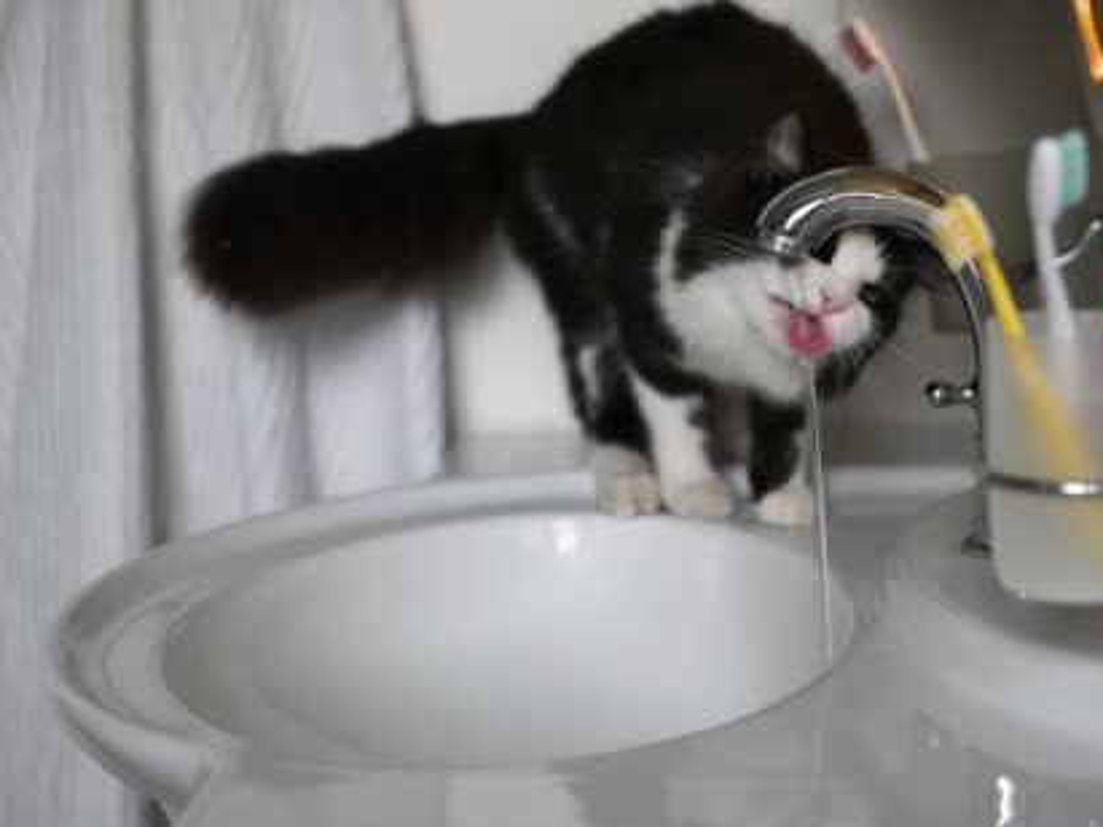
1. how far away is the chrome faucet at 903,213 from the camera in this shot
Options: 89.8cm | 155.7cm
89.8cm
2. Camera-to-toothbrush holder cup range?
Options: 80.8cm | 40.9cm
80.8cm
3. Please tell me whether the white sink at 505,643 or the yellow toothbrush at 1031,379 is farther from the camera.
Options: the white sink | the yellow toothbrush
the white sink
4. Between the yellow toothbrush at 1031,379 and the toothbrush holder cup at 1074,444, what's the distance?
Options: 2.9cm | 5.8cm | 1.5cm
2.9cm
